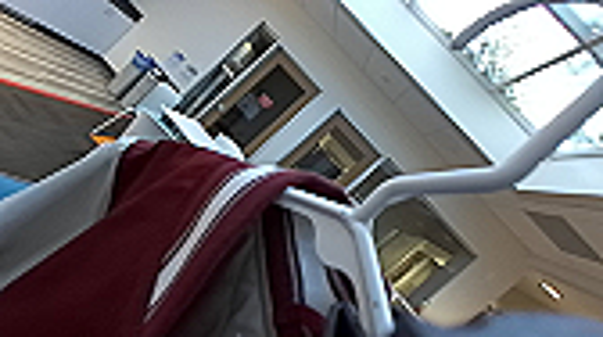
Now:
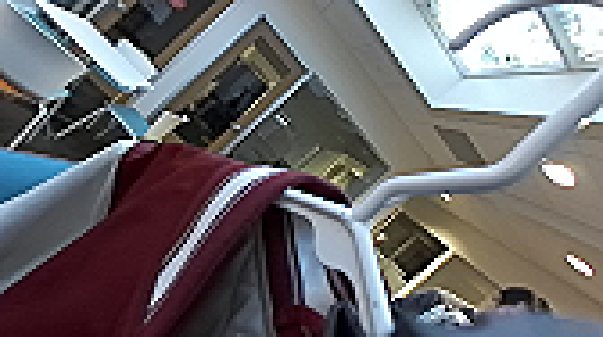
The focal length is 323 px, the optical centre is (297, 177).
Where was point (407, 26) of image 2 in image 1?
[481, 112]
